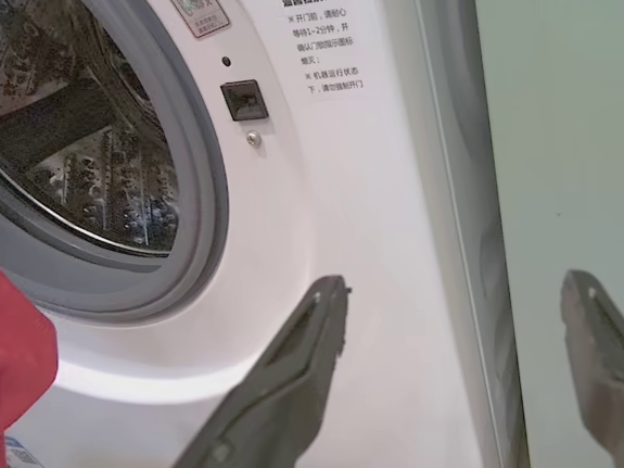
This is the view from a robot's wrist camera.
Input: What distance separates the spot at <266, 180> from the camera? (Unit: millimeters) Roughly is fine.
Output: Around 340 mm
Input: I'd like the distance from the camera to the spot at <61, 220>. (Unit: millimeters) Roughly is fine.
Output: Around 574 mm
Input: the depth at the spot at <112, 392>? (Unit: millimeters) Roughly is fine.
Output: Around 536 mm
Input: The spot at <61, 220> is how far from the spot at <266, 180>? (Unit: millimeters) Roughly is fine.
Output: Around 312 mm
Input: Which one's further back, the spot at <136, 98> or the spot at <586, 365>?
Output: The spot at <136, 98>
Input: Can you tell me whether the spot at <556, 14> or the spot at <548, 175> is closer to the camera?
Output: The spot at <556, 14>
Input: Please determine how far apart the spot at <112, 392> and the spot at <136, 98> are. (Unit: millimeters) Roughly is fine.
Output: Around 420 mm
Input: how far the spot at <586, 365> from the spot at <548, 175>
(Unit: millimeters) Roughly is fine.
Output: Around 195 mm
